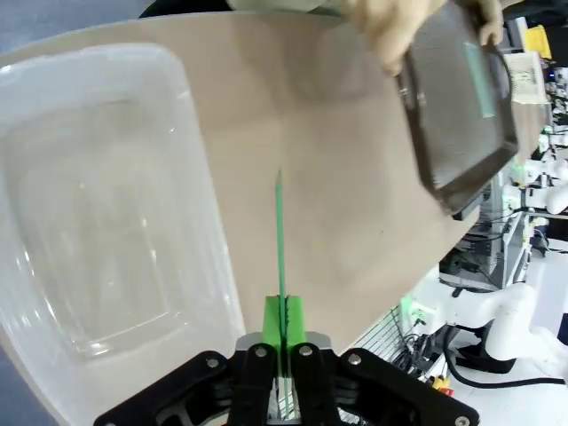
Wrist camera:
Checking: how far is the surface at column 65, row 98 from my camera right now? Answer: About 26.1 cm.
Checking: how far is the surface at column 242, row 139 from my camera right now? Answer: About 39.9 cm.
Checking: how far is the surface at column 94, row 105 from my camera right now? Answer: About 28.2 cm.
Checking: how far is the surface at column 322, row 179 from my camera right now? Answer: About 49.0 cm.
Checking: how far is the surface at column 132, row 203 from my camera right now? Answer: About 32.1 cm.
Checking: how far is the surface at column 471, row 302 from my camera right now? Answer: About 82.4 cm.
